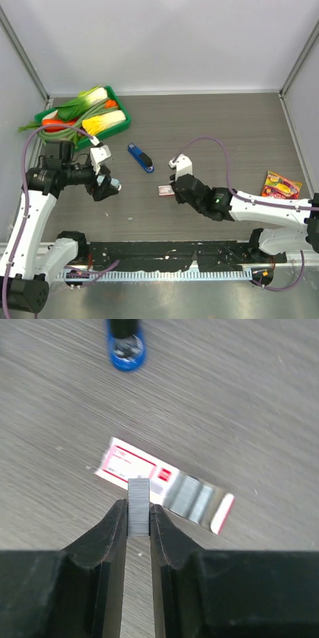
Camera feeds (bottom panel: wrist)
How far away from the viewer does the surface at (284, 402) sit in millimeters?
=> Approximately 262 millimeters
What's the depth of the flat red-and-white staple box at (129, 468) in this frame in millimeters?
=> Approximately 237 millimeters
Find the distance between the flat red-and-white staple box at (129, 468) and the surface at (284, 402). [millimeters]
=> Approximately 164 millimeters
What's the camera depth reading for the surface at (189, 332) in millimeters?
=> Approximately 266 millimeters
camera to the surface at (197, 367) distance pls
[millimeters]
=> Approximately 262 millimeters
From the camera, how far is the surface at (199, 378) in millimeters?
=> Approximately 261 millimeters
